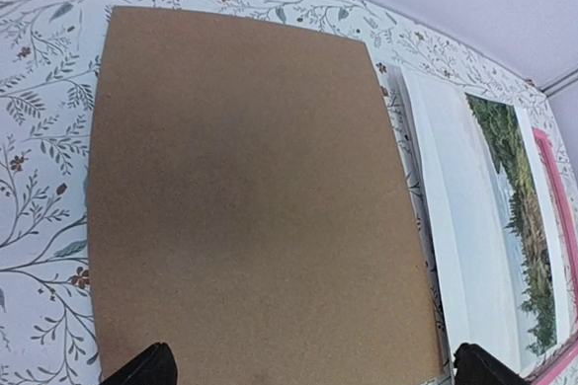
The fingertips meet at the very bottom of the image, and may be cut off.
Could you estimate how far the brown backing board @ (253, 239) is from the fingertips of the gripper, in meters? Answer in JSON.

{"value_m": 0.172}

